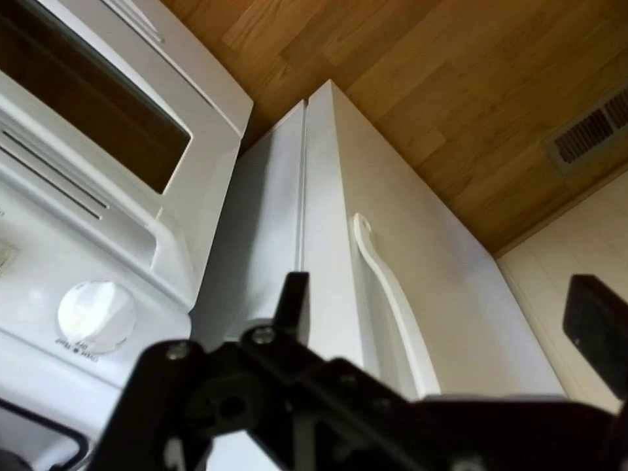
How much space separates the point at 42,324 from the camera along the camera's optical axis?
39.1cm

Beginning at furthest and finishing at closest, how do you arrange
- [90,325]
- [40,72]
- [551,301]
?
[551,301]
[40,72]
[90,325]

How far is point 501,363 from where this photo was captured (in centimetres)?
77.8

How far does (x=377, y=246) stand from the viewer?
24.41 inches

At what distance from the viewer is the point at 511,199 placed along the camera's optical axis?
1.390 meters

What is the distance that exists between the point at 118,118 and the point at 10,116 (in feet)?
1.165

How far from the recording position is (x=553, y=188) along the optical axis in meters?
1.376

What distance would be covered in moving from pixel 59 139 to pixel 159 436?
0.409 meters

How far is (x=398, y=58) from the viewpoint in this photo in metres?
1.158

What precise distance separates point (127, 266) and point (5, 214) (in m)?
0.108

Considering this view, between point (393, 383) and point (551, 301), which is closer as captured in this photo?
point (393, 383)

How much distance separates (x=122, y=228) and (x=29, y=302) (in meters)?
0.115

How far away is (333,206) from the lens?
0.650m

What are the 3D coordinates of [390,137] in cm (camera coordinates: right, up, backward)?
(20.4, 26.2, -126.7)

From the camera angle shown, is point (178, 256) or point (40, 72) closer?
point (178, 256)

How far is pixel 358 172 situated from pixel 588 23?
0.780 m

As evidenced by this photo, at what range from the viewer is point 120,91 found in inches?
29.39

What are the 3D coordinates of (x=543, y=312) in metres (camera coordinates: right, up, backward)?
(0.614, -0.205, -1.243)

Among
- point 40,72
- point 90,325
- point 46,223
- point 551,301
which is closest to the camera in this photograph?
point 90,325

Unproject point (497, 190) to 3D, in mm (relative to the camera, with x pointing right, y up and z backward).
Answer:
(537, 131, -1371)

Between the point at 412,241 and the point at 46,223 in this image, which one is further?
the point at 412,241

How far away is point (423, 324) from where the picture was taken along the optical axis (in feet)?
1.947

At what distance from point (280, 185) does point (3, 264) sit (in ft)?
1.752
